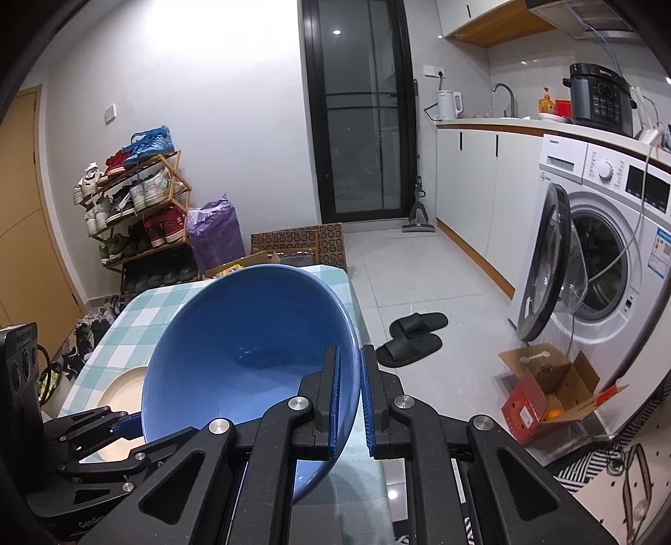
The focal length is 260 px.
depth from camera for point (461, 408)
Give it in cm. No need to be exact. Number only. 74
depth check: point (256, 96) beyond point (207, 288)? Yes
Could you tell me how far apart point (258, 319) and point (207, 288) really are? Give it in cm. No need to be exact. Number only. 5
